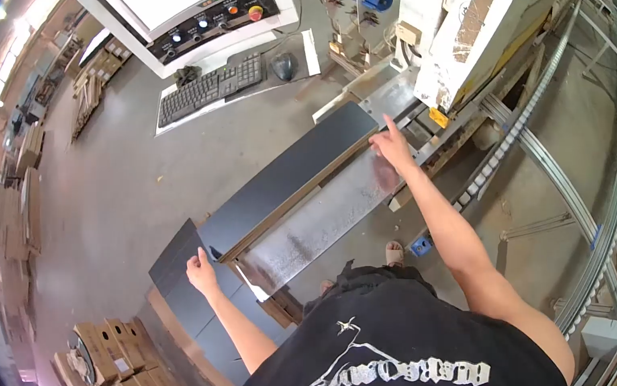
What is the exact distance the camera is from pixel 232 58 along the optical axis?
2.412 ft

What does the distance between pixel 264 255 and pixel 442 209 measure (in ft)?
1.545

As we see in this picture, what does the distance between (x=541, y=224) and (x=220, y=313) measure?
1.799 meters

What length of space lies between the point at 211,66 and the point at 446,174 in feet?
5.696

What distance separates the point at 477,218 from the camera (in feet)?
4.697

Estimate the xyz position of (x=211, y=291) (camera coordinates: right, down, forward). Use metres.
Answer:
(-0.222, 0.222, 0.498)

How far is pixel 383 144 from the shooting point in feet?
1.712

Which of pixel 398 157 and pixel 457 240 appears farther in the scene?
pixel 398 157

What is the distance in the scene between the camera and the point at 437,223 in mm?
422

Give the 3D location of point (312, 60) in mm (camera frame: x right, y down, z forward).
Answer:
(6, -390, 653)

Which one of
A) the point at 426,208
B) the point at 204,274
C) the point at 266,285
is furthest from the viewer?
the point at 266,285

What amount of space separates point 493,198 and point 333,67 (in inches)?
60.70

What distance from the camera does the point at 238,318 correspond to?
463 millimetres

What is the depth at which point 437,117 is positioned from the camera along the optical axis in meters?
0.588

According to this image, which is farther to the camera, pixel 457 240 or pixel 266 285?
pixel 266 285

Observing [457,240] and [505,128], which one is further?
[505,128]

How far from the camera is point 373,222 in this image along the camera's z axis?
1562 mm

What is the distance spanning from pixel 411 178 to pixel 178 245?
56.19 inches

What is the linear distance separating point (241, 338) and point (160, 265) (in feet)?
4.278

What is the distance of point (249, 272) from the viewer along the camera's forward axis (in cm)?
66.3

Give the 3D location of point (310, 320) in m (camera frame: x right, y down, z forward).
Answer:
(0.000, 0.209, 0.369)

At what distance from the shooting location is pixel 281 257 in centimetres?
65.1

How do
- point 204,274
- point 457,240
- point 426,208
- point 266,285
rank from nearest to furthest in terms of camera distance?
point 457,240, point 426,208, point 204,274, point 266,285
